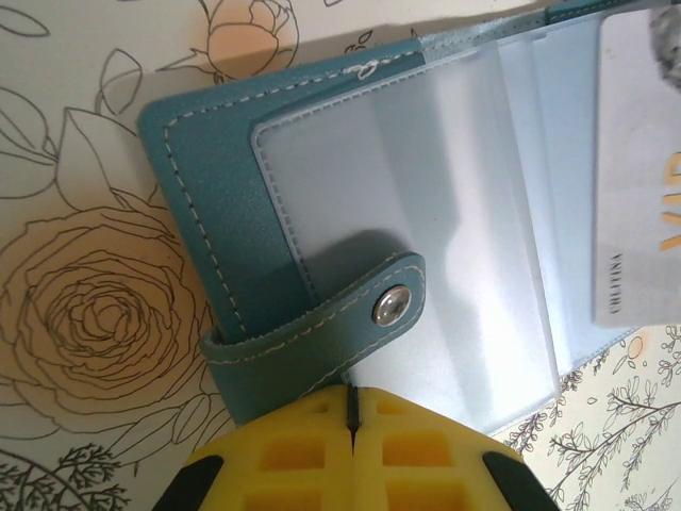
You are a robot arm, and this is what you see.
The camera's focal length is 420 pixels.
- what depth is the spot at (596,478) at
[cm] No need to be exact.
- 16 cm
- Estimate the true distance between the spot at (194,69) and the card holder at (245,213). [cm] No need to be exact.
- 3 cm
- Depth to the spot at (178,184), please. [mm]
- 70 mm
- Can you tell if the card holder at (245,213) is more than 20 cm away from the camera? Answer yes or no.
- No
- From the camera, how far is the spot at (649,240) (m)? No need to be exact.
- 0.13 m
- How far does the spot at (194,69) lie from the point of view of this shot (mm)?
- 73 mm
